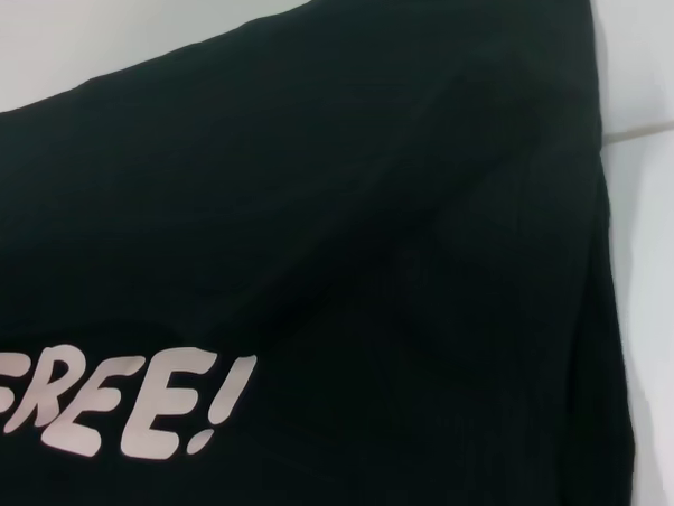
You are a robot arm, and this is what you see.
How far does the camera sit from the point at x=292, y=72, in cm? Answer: ~44.3 cm.
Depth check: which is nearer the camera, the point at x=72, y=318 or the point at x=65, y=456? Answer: The point at x=65, y=456.
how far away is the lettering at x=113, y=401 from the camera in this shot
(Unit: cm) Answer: ~32.6 cm.
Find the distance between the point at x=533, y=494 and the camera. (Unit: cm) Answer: ~21.6 cm.
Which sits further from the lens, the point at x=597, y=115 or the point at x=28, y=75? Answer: The point at x=28, y=75.
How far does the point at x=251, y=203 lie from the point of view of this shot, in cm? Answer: ~37.1 cm.
